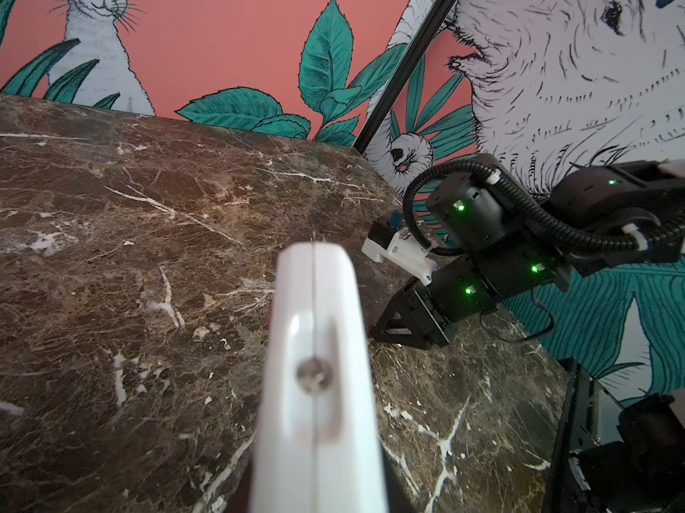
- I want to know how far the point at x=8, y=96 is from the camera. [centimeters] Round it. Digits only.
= 31
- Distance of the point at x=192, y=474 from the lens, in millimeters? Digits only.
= 66
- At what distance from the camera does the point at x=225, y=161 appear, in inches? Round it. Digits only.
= 18
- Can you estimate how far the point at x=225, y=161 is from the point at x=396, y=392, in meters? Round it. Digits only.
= 0.42
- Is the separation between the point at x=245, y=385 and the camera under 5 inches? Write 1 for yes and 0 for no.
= 0
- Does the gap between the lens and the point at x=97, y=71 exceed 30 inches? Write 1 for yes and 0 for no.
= 0
